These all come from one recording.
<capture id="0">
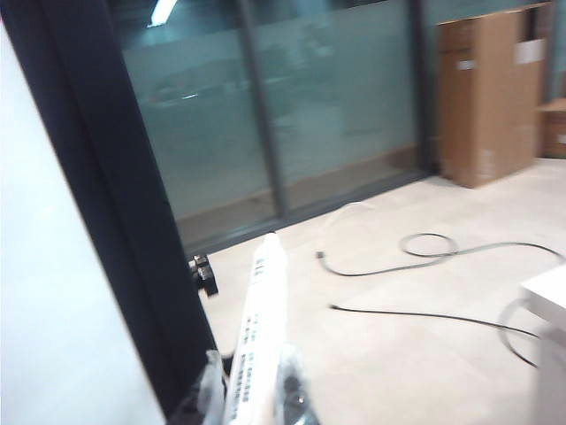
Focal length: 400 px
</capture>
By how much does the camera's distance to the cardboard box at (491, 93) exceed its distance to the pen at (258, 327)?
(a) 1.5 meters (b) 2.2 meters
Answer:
(b) 2.2 meters
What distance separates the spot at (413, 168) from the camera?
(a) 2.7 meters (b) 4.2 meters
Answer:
(a) 2.7 meters
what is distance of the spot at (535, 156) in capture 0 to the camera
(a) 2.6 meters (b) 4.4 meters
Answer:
(a) 2.6 meters
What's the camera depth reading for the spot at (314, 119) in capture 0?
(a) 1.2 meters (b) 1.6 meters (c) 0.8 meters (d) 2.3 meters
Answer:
(d) 2.3 meters
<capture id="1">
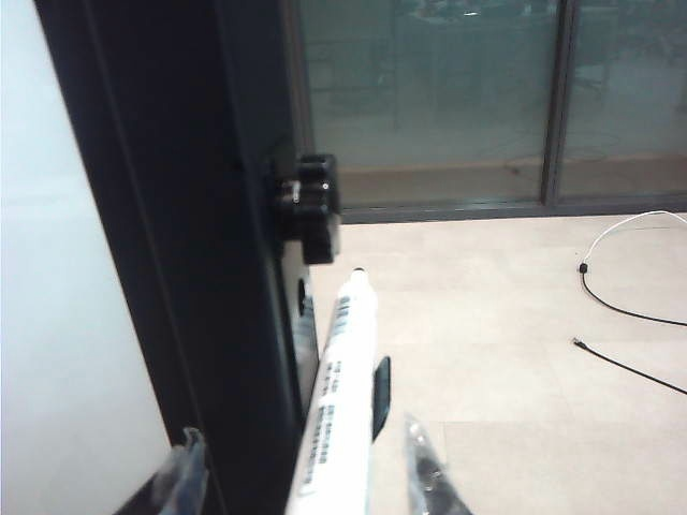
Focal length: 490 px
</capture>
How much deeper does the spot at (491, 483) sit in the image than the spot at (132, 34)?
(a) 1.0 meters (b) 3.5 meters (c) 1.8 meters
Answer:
(a) 1.0 meters
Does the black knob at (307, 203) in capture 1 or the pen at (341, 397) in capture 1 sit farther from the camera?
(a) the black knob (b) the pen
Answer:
(b) the pen
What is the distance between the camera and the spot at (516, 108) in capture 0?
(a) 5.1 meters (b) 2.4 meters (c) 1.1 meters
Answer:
(b) 2.4 meters
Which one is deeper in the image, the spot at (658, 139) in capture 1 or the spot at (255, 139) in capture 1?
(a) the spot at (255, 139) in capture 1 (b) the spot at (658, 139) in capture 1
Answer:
(b) the spot at (658, 139) in capture 1
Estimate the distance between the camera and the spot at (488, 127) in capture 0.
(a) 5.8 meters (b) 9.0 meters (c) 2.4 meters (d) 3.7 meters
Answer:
(c) 2.4 meters
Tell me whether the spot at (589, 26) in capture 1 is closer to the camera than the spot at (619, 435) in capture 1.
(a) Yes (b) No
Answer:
(b) No
